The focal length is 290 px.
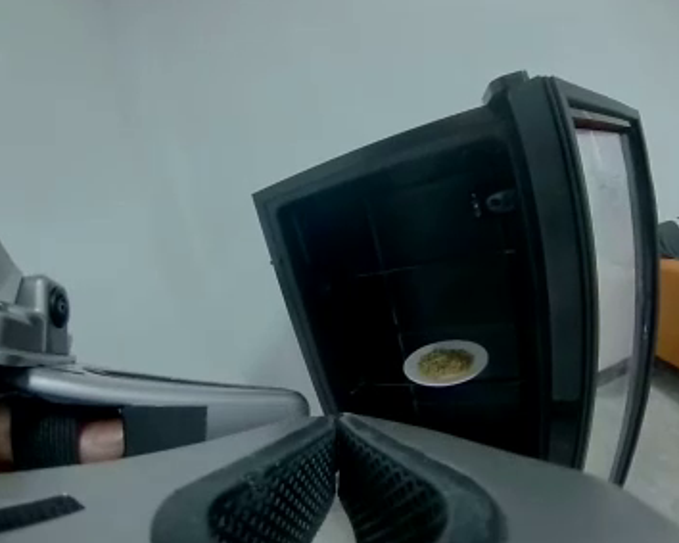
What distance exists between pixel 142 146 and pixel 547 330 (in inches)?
49.28

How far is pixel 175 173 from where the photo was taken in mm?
905

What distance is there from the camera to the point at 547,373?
10.65 inches

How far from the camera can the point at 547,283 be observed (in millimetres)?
241

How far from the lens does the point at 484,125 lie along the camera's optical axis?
254mm

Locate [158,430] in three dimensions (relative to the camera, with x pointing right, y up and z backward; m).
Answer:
(-0.057, -0.051, -0.076)

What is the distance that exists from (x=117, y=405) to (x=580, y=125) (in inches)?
14.58

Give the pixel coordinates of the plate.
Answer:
(444, 365)

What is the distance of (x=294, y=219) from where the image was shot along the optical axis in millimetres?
468

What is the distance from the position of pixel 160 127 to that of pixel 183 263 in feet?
1.666

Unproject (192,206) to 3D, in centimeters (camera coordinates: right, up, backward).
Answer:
(-50.2, 22.3, -91.6)

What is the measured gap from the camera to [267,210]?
44.5cm

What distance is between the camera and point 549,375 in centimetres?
26.9

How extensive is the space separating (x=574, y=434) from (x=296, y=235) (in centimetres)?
47.6

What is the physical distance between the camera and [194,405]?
8.5 cm
